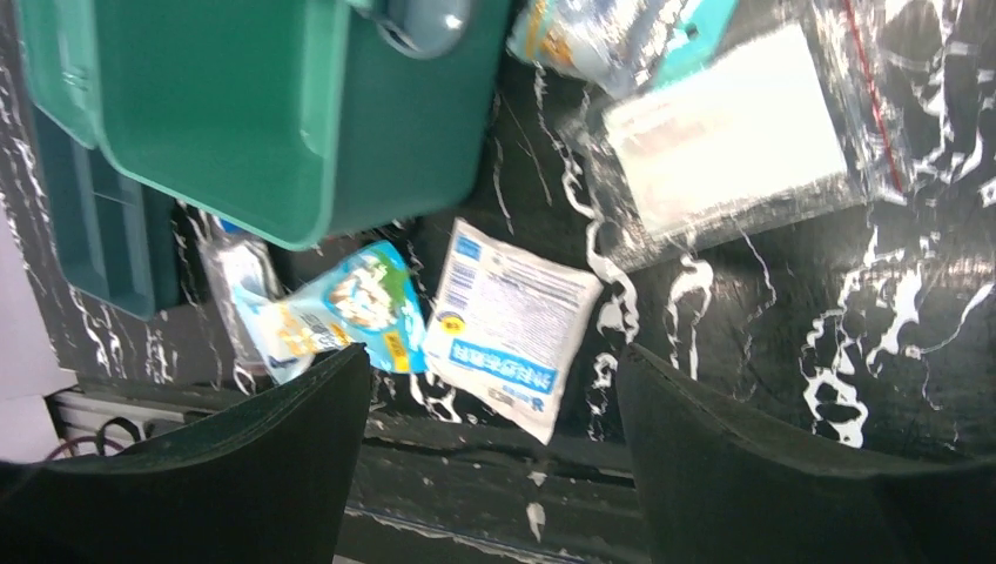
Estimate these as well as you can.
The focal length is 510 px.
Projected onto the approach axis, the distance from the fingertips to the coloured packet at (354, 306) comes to 12.7 centimeters.
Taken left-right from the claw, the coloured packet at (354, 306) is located 9.2 centimeters to the left.
